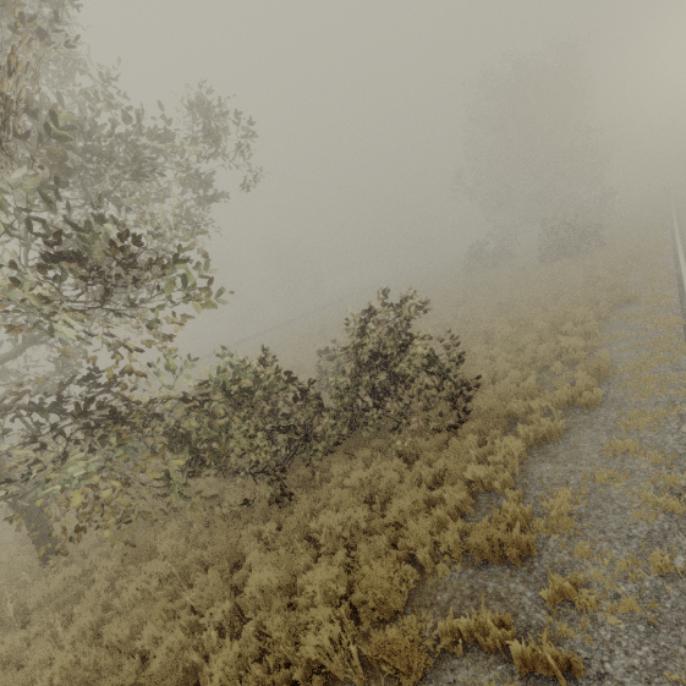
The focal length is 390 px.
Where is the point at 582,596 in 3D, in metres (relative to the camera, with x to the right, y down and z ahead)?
(2.79, 2.94, 4.46)

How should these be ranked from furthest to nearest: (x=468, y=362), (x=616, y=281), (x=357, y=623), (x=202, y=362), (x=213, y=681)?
(x=202, y=362) > (x=616, y=281) > (x=468, y=362) > (x=357, y=623) > (x=213, y=681)

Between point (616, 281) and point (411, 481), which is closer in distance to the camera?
point (411, 481)

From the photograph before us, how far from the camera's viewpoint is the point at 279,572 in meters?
6.34

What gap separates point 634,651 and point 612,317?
12404mm

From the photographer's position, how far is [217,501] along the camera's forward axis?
9.50 meters

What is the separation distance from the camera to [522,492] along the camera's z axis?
22.0 feet

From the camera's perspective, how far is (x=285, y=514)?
851 centimetres

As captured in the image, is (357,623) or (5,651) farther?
(5,651)

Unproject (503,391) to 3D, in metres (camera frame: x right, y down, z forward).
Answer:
(4.31, 1.31, 10.37)

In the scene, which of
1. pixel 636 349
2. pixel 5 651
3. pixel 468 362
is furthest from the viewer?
pixel 468 362

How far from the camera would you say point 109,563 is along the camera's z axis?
8.46 m

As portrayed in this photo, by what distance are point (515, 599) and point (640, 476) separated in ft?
10.1

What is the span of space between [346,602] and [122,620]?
389 centimetres

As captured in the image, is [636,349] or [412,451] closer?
[412,451]

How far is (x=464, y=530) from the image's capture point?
6.33 m

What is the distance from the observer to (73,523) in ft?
37.4

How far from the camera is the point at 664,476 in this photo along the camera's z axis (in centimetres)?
596

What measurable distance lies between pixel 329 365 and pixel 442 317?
9717mm
